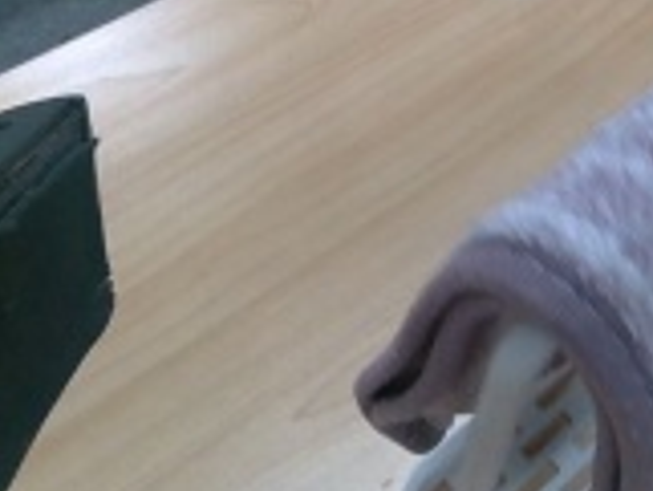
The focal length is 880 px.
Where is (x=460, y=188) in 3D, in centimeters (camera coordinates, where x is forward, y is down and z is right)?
(36.1, -2.4, 5.6)

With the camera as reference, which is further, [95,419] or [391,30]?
[391,30]

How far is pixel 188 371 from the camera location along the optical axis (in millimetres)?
323

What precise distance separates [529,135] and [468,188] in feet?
0.132

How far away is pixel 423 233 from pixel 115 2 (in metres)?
1.117

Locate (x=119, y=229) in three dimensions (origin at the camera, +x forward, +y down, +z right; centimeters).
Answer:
(35.6, -0.7, -8.1)

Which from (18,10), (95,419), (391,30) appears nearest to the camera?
(95,419)

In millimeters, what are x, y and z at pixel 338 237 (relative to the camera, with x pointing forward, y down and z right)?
(350, -4, 6)

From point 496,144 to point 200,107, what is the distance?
13.0 centimetres

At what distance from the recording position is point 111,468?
30.6 centimetres

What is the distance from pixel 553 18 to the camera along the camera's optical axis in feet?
1.355

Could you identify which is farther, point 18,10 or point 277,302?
point 18,10

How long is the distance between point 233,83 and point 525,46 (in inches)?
5.40

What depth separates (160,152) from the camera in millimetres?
376

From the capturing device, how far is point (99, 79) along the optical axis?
400 mm

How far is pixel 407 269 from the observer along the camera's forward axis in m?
0.342

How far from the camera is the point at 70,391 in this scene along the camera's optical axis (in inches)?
12.61

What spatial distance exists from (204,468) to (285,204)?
0.108m

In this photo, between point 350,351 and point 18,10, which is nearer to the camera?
point 350,351

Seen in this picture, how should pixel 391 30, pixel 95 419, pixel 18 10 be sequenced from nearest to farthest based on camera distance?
pixel 95 419 < pixel 391 30 < pixel 18 10

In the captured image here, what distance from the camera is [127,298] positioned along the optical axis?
33.9 centimetres

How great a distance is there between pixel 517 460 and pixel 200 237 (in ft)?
0.479

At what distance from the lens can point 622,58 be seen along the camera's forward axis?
15.64 inches
